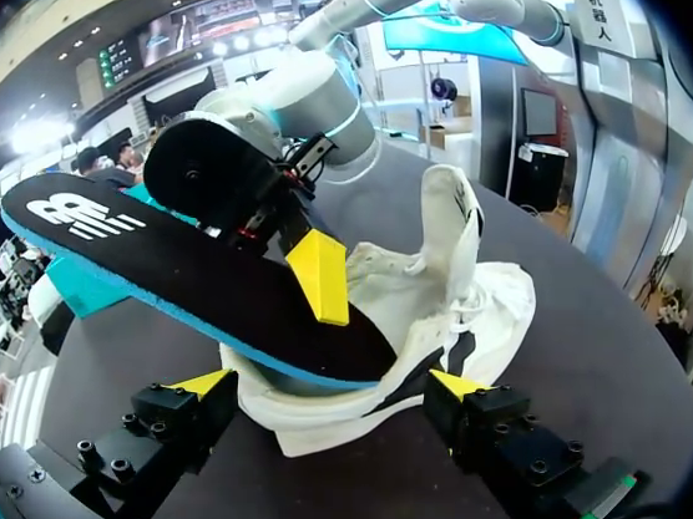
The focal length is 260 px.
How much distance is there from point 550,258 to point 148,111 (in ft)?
22.818

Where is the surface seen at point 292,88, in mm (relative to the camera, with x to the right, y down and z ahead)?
(-51, -172, 221)

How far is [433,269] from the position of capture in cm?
18.2

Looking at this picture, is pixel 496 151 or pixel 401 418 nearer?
pixel 401 418

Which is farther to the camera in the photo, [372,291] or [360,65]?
[360,65]

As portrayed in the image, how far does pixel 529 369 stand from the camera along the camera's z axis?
7.73 inches

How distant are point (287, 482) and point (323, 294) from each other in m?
0.170

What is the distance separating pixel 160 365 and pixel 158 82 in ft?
22.141

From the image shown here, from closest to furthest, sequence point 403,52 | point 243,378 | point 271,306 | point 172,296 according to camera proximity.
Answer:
point 172,296
point 271,306
point 243,378
point 403,52

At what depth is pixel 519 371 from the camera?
0.648ft

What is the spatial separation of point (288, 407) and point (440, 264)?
0.138m

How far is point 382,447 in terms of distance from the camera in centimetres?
16.9

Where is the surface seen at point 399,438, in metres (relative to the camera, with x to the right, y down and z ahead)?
(0.045, 0.143, 0.173)

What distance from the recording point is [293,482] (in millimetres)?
149

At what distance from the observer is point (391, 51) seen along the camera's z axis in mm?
3352

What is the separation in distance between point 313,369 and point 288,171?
11.8 centimetres

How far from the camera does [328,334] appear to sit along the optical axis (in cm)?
11.6

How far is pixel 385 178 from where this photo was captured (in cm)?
60.0

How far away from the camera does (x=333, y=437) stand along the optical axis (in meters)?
0.168

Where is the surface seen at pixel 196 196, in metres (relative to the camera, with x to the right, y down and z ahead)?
(-0.095, -0.042, 0.145)

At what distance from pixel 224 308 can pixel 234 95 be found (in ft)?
0.850

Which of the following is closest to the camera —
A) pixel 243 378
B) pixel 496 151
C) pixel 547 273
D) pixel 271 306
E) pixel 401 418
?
pixel 271 306

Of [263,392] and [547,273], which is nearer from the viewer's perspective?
[263,392]
